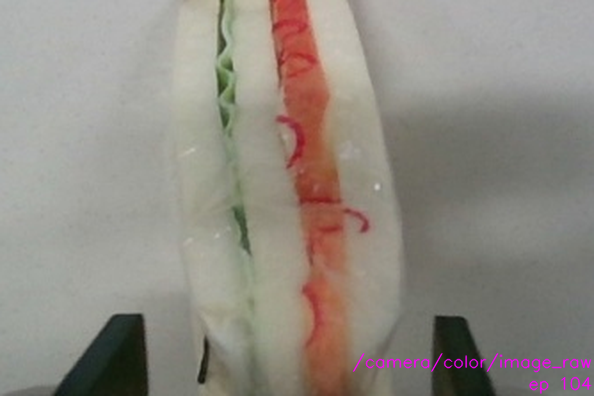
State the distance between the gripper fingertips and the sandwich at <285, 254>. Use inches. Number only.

1.2

